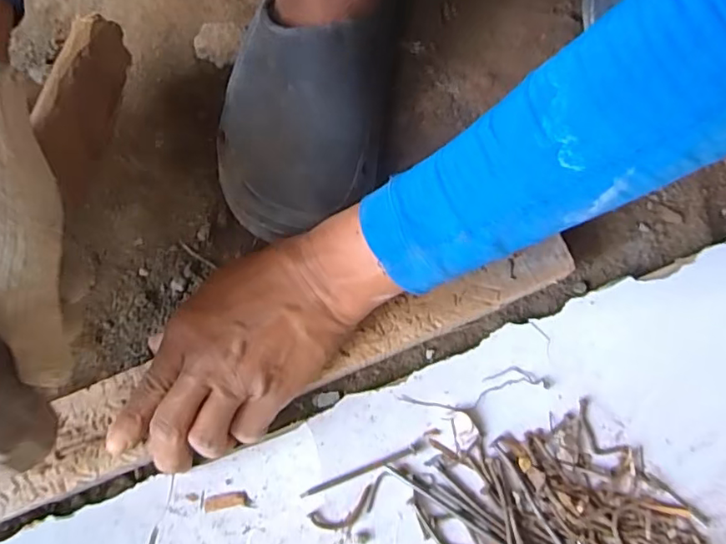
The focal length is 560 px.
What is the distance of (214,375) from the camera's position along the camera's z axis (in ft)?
1.003

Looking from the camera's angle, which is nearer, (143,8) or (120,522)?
(120,522)

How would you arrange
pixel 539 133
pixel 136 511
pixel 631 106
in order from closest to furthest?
pixel 631 106 → pixel 539 133 → pixel 136 511

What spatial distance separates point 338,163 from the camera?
37.7 cm

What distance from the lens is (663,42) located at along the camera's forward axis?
193 millimetres

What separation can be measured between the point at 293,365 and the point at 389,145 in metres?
0.185

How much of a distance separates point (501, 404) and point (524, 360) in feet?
0.106

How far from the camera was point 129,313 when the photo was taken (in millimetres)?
392

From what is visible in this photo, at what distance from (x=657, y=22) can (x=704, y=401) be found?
257 mm

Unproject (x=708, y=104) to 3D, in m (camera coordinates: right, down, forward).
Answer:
(0.119, -0.058, 0.191)

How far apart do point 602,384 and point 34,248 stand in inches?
13.06

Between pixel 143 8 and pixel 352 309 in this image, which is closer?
pixel 352 309

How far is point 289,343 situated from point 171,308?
0.125m

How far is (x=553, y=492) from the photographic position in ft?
1.102

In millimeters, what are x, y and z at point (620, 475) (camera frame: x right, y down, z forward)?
(158, 125, 343)

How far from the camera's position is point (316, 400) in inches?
14.74

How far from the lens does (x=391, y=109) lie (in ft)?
1.387

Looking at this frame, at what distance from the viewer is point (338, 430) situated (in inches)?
14.13

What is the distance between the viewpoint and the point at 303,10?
376 millimetres

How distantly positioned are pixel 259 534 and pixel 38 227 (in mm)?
219

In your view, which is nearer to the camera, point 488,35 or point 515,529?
point 515,529

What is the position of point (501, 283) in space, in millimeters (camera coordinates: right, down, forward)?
(88, 7, 354)

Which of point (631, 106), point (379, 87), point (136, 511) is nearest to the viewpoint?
point (631, 106)
